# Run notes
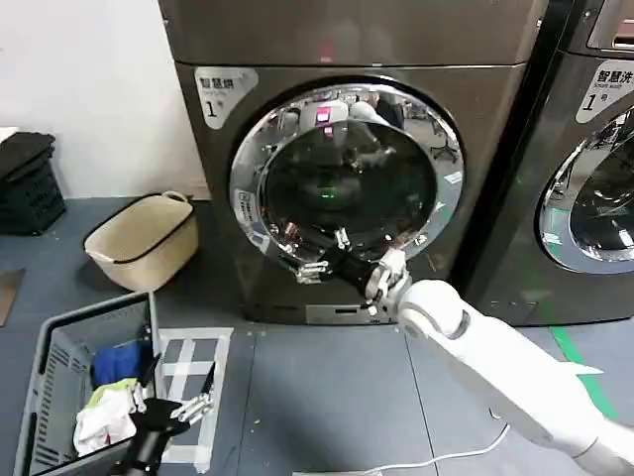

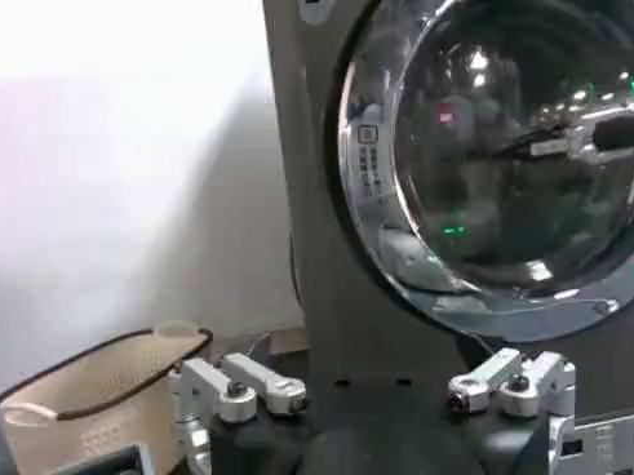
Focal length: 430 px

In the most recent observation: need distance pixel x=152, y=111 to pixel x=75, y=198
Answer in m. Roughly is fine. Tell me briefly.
Straight line: 0.4 m.
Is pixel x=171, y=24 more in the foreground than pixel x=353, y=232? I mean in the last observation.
no
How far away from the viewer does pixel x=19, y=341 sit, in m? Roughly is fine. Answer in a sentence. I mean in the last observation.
I'd say 1.5 m.
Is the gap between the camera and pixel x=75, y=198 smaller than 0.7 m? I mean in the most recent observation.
no
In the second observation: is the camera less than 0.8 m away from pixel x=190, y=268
no
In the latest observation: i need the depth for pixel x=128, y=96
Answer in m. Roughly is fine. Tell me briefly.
About 1.4 m from the camera.
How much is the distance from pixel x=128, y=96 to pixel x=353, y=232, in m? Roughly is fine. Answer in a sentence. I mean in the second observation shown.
The distance is about 1.1 m.
